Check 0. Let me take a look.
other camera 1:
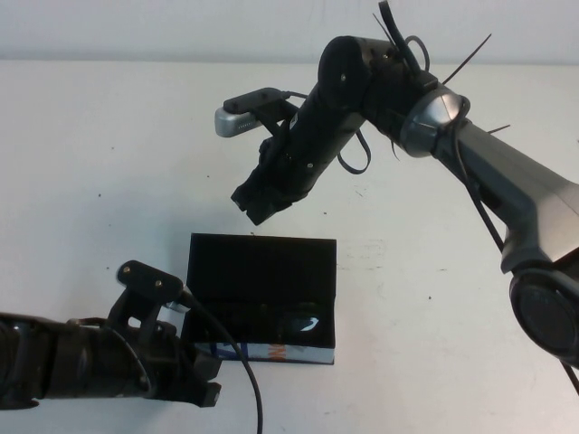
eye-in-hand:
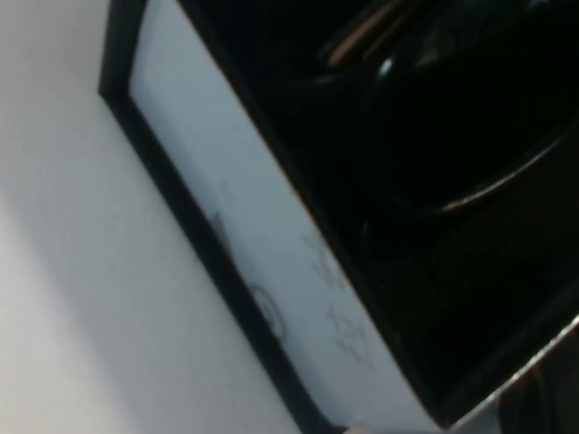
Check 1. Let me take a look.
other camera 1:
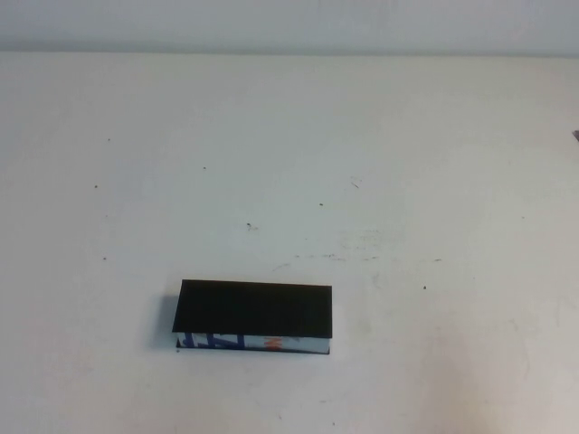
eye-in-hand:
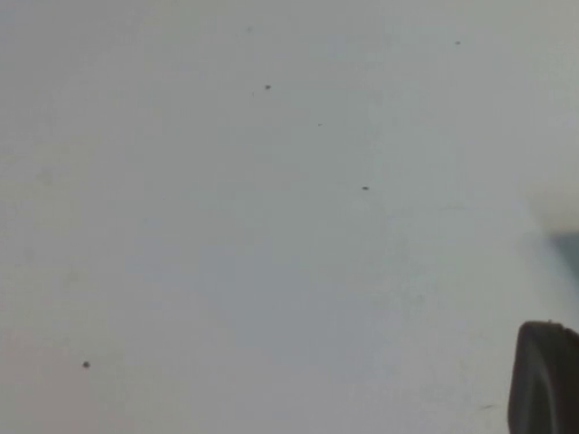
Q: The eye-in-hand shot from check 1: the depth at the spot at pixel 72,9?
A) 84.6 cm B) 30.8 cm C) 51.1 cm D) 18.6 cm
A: C) 51.1 cm
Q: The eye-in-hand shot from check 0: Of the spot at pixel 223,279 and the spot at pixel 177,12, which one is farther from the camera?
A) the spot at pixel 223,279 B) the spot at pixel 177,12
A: A) the spot at pixel 223,279
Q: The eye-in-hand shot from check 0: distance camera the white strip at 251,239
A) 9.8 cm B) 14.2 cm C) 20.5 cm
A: A) 9.8 cm
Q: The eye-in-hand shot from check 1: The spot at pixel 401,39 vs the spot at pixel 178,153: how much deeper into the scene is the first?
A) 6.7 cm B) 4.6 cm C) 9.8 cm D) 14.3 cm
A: C) 9.8 cm
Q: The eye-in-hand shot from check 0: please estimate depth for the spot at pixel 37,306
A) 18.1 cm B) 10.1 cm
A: B) 10.1 cm
